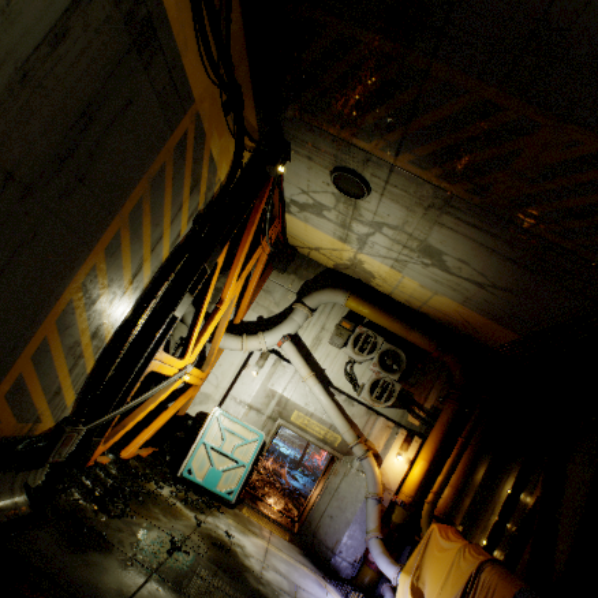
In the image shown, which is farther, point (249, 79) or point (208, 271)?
point (208, 271)

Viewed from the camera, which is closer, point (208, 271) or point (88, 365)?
point (88, 365)

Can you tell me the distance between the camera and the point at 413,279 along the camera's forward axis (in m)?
10.9

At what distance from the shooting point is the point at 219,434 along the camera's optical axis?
36.3 feet

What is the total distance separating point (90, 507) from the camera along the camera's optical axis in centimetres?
646

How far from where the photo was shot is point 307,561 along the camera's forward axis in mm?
10123

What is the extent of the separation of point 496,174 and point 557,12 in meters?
2.31

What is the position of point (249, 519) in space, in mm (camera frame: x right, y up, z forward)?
(-1284, -5709, 10767)

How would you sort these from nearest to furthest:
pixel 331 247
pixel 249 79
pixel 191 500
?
pixel 249 79, pixel 191 500, pixel 331 247

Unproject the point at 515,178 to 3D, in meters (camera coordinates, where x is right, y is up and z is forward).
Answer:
(2.97, 1.63, 6.30)

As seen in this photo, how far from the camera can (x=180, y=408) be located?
11.9 meters

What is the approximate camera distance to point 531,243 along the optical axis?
24.1ft

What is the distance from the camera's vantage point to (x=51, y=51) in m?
3.27

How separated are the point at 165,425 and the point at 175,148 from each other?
862 centimetres

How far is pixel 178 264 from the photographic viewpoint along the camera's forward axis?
6688 millimetres

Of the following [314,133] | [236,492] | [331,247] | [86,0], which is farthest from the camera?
[331,247]

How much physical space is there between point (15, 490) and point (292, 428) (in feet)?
25.5

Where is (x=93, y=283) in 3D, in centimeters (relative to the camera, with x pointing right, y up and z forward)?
(-240, 17, 505)

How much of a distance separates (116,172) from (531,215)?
5.76 metres

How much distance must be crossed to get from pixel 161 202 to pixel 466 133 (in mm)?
4080

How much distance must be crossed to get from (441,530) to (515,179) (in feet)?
24.8

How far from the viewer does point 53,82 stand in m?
3.40

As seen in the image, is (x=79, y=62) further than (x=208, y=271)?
No
